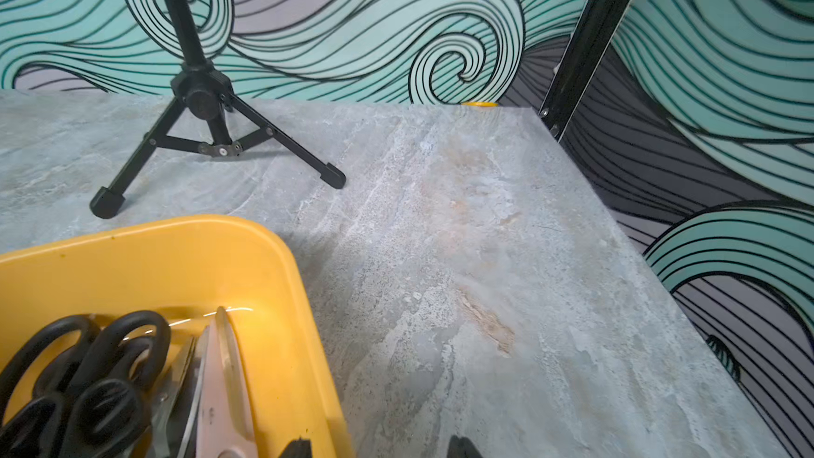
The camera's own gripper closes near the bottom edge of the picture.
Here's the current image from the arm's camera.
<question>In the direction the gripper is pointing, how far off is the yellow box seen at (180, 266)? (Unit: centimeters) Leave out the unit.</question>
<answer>8.6</answer>
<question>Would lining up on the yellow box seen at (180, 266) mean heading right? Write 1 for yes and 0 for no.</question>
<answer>0</answer>
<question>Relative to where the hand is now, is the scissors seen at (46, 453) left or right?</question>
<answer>left</answer>
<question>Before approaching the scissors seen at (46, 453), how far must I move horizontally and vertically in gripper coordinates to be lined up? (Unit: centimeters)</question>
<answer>12.5 left, 2.2 down</answer>
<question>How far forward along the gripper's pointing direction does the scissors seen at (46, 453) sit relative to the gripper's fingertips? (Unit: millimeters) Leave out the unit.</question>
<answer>15</answer>
